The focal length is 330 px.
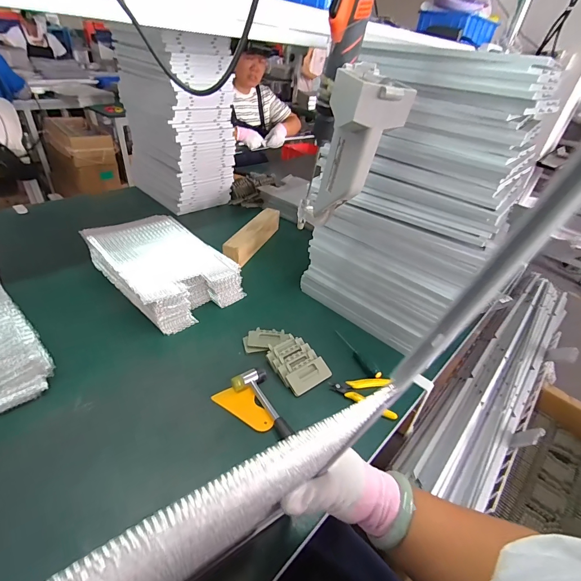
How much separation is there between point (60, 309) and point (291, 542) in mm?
587

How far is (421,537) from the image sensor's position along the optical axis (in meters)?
0.328

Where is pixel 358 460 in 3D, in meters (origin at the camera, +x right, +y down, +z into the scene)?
(0.070, 0.174, 0.340)

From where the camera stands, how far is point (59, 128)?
2.156 m

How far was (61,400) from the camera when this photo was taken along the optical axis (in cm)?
52.3

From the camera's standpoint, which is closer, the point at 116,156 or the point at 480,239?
the point at 480,239

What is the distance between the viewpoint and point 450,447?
729mm

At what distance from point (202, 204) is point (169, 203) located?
107 millimetres

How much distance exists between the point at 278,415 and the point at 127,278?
39.3 centimetres

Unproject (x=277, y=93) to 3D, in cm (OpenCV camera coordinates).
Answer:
(-6.8, -100.7, 169.7)

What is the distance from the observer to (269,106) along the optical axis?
171.1 cm

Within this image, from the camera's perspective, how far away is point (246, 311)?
2.440 feet

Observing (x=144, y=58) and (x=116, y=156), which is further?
(x=116, y=156)

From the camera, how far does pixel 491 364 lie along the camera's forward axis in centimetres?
87.4

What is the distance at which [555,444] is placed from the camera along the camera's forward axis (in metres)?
0.856

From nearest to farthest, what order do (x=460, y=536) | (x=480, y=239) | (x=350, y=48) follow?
(x=460, y=536) < (x=350, y=48) < (x=480, y=239)

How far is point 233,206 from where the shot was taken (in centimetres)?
119.6

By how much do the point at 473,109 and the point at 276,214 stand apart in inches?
25.19

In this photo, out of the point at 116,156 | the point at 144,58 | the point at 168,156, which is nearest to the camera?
the point at 144,58

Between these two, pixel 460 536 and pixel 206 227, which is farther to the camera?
pixel 206 227

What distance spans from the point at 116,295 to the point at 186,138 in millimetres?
543

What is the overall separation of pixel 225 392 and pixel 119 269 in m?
0.334

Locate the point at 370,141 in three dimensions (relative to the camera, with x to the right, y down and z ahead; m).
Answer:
(0.080, -0.150, 0.334)
